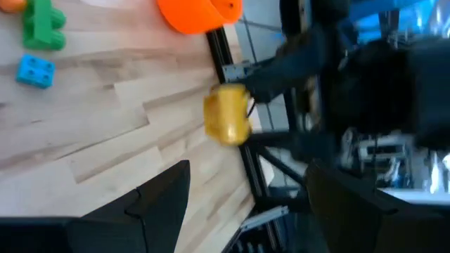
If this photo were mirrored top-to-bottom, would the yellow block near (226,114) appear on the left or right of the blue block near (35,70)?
right
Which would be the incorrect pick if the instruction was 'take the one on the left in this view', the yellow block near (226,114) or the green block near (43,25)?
the yellow block
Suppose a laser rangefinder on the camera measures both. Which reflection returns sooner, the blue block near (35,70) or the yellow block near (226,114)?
the yellow block
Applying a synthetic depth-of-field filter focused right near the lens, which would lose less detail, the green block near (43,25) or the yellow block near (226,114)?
the yellow block
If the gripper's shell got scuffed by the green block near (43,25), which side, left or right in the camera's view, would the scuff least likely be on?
right
